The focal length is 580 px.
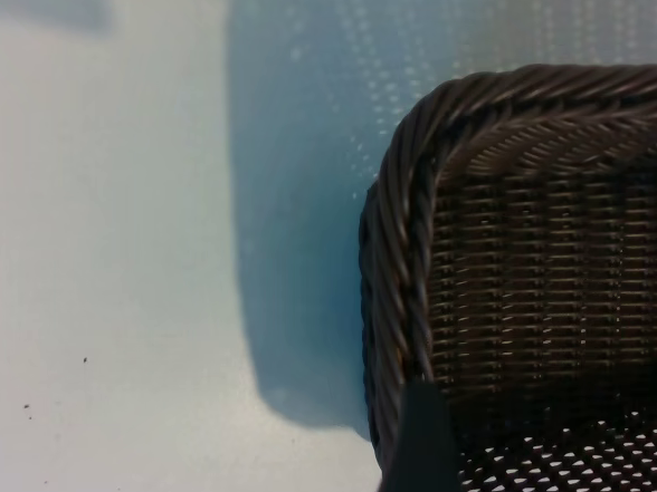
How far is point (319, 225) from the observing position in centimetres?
23.4

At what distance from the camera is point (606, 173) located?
254 mm

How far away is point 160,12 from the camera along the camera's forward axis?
200mm

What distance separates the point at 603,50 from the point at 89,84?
0.214m

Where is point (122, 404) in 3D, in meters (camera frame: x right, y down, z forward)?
(-0.078, 0.060, 0.223)

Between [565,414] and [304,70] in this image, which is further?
[565,414]

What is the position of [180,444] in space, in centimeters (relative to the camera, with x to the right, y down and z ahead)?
(-5.9, 7.9, 23.4)

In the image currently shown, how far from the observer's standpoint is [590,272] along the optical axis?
0.266 m

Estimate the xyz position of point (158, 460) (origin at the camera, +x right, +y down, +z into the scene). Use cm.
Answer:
(-6.7, 8.4, 23.2)

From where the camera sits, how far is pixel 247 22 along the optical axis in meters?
0.210

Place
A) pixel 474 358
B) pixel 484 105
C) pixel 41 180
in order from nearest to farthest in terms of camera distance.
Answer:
pixel 484 105 → pixel 41 180 → pixel 474 358

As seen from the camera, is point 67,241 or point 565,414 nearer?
point 67,241

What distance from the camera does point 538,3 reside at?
9.55 inches

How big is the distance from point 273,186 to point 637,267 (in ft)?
0.573

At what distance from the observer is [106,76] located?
19.9 centimetres

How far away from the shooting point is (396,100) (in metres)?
0.232

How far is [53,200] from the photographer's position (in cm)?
20.1

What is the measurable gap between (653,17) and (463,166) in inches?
4.73

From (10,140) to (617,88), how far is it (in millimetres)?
192

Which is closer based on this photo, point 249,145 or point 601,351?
point 249,145

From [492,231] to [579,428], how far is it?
0.358 ft

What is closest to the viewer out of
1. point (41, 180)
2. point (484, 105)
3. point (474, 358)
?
point (484, 105)

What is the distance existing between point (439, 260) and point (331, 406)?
79 mm
